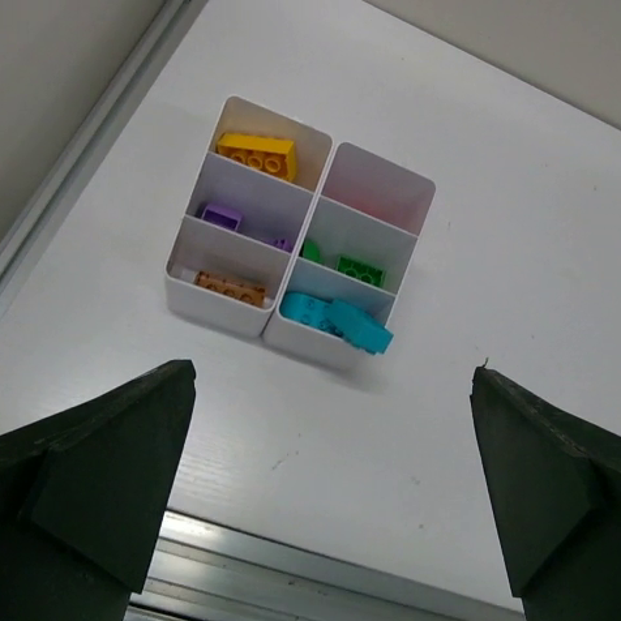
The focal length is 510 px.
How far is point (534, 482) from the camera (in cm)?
9.7
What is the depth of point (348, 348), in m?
0.443
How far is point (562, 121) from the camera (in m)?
0.746
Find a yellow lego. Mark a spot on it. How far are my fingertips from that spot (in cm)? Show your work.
Where the fingertips would meet: at (330, 375), depth ≈ 14.9 cm
Yellow lego: at (268, 155), depth ≈ 43.6 cm
Ahead = object depth − fingertip depth = 43.6 − 14.9 = 28.7 cm
Right of the fingertips ≈ -6.5 cm
Down from the fingertips ≈ -15.5 cm
Total distance = √(ahead² + right² + down²) = √(28.7² + (-6.5)² + (-15.5)²) = 33.3 cm
